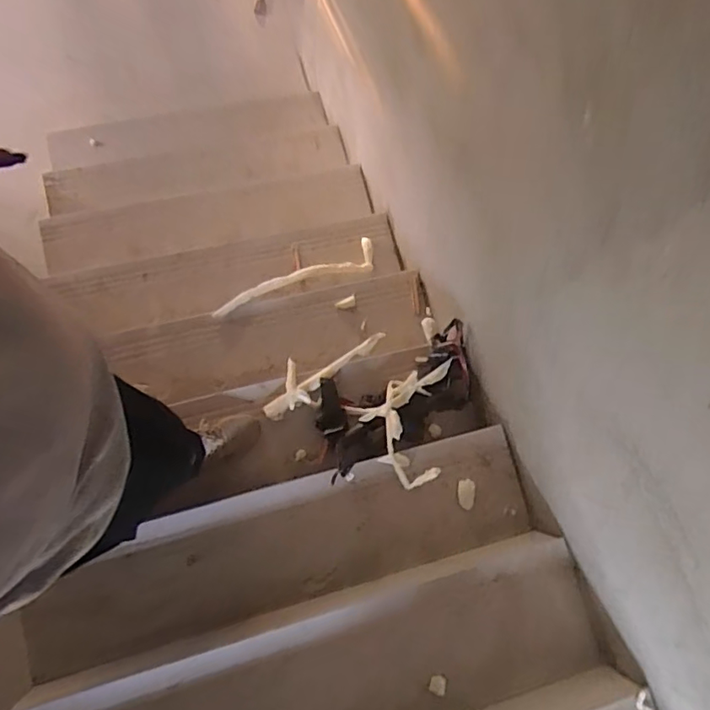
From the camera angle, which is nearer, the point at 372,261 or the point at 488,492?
the point at 488,492

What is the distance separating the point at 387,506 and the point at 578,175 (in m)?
0.98

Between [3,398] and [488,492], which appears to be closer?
[3,398]

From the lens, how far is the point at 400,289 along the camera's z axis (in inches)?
67.62

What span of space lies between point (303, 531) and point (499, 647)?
0.49 meters

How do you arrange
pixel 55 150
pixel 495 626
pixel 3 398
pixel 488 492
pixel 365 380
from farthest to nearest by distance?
1. pixel 55 150
2. pixel 365 380
3. pixel 488 492
4. pixel 495 626
5. pixel 3 398

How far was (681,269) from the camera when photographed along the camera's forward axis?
0.73 meters

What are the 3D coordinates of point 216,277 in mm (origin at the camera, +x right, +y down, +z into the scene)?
(-454, -255, 1795)

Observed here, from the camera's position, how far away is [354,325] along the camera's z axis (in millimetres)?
1689

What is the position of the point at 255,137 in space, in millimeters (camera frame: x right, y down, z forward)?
(-392, -862, 2171)

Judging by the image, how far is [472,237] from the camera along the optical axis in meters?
1.83

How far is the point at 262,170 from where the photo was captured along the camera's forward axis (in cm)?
210.2

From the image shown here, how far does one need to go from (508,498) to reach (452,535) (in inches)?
6.63

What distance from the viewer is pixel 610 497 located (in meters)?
1.02

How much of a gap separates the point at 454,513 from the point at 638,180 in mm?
913

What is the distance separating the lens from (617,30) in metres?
1.05

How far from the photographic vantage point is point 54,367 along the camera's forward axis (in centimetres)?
44.1

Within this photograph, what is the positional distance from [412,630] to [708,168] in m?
1.01

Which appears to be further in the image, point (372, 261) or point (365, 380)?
point (372, 261)

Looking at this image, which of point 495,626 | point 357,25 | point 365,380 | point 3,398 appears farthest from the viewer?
point 357,25

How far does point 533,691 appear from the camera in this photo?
1.09m

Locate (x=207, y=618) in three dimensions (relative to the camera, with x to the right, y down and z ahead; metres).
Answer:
(-0.329, 0.589, 1.228)

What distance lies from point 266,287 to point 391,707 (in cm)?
115.1
